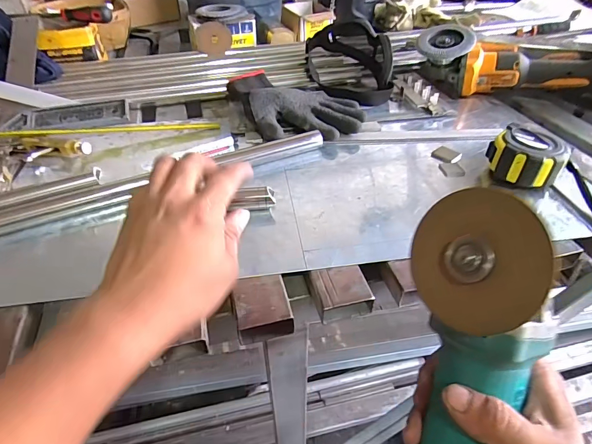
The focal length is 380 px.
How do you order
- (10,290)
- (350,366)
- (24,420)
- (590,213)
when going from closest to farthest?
(24,420) < (10,290) < (590,213) < (350,366)

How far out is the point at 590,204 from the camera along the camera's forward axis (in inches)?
16.40

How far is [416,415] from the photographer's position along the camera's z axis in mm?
284

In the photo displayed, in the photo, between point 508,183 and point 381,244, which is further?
point 508,183

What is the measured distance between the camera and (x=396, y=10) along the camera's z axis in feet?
2.850

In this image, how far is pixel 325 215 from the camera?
16.72 inches

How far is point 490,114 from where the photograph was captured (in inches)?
24.42

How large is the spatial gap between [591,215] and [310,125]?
350mm

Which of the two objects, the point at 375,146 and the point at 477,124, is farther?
the point at 477,124

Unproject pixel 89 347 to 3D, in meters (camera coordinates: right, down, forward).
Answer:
(-0.124, 0.076, 0.225)

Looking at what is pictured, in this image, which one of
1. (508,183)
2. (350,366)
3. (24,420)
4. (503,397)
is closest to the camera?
(24,420)

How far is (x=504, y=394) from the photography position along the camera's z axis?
242mm

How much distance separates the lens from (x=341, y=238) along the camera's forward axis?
15.62 inches

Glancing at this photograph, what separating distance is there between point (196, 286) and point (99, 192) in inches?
9.97

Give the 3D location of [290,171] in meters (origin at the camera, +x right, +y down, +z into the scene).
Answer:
(-0.007, -0.066, 0.493)

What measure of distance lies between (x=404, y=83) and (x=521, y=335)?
0.552 meters

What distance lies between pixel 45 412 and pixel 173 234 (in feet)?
0.408

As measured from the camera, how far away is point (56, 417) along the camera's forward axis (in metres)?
0.204

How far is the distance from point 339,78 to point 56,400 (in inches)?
26.38

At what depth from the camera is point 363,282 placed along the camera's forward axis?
1.165ft

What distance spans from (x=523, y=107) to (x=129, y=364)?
0.696 metres

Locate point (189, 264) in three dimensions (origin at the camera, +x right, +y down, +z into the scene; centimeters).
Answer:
(-7.4, 2.9, 26.1)

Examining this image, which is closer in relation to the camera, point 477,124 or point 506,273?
point 506,273
